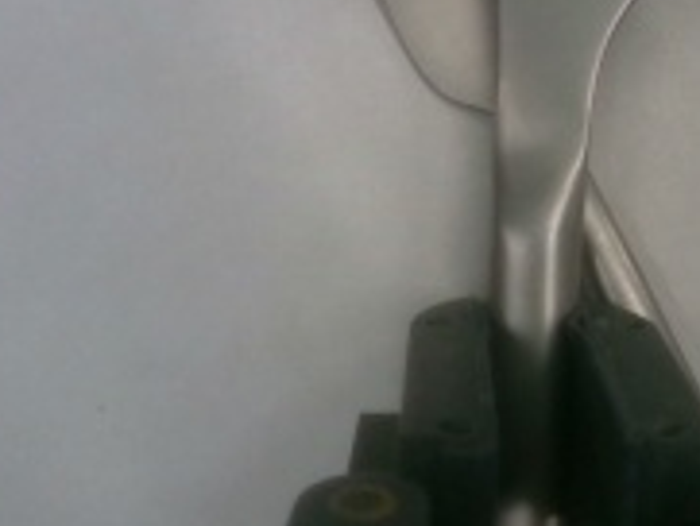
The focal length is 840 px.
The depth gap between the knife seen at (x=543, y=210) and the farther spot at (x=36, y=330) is 2.7 centimetres.
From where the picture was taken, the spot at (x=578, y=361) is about 8.2 centimetres away.
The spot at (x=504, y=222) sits 9.2 centimetres from the camera.
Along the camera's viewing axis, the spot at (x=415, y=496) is 6.7 centimetres out.
